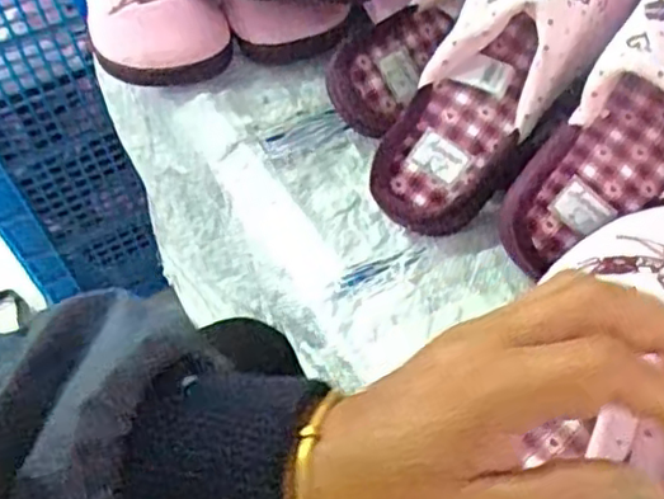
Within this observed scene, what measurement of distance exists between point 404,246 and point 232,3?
9.10 inches

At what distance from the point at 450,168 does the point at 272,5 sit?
0.645 feet

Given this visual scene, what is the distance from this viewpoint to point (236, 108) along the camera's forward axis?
1.871 ft

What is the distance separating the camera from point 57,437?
292mm

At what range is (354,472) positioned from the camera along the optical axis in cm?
26.8

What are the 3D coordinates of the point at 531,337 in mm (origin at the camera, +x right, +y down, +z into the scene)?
(66, 29, 260)

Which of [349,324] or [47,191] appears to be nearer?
[349,324]

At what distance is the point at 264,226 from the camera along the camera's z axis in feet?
1.71

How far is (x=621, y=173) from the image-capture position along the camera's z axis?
44.1 cm

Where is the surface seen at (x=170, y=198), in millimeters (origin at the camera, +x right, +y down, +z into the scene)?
(-133, -43, 679)

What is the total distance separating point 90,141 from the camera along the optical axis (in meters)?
0.94

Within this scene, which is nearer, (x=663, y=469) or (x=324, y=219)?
(x=663, y=469)

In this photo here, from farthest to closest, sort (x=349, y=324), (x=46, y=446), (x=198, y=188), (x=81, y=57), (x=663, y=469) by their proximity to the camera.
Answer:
(x=81, y=57) → (x=198, y=188) → (x=349, y=324) → (x=663, y=469) → (x=46, y=446)

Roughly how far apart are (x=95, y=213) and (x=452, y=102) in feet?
2.09

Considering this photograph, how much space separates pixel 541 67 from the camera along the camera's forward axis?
440 mm

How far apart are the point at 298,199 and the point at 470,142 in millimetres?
119

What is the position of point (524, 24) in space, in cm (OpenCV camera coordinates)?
(11.7, -13.6, 47.1)

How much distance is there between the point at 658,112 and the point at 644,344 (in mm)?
230

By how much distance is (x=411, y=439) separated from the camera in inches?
10.16

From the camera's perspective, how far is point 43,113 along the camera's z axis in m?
0.90

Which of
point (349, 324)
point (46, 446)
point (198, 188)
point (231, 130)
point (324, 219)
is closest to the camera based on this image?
point (46, 446)

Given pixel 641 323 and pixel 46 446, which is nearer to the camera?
pixel 641 323

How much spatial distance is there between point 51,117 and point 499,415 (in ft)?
2.54
